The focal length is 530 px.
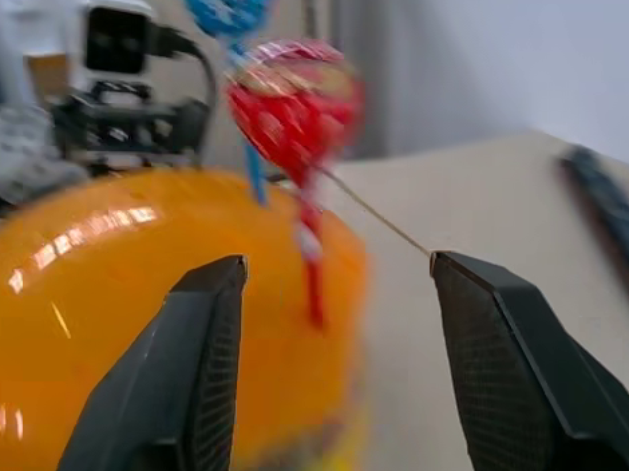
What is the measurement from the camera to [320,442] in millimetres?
143

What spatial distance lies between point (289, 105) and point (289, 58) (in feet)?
0.04

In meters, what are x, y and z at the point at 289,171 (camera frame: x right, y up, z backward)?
(-0.006, 0.014, -0.114)

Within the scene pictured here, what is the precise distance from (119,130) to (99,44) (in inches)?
2.19

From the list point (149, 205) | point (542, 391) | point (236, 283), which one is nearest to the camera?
point (542, 391)

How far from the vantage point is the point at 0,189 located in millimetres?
378

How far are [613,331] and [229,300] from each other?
1.331 ft

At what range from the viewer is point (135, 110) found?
32.8cm

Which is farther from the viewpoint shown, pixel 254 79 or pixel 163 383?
pixel 254 79

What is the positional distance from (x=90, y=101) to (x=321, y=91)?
258mm

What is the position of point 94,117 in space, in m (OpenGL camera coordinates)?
(-0.133, 0.072, -0.314)

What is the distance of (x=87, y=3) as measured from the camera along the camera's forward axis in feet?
1.03

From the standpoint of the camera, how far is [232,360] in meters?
0.08

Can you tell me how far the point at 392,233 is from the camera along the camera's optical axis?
1.825ft

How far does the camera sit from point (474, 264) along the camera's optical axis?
93 millimetres

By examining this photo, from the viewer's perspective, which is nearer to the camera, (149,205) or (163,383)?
(163,383)

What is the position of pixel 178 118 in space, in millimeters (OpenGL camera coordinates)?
(-87, 75, -336)

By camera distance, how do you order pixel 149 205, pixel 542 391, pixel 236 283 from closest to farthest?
pixel 542 391
pixel 236 283
pixel 149 205

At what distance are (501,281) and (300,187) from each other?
5.2 cm

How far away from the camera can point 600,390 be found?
0.203 ft

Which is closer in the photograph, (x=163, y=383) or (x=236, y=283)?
(x=163, y=383)

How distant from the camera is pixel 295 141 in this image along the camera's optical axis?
109 millimetres
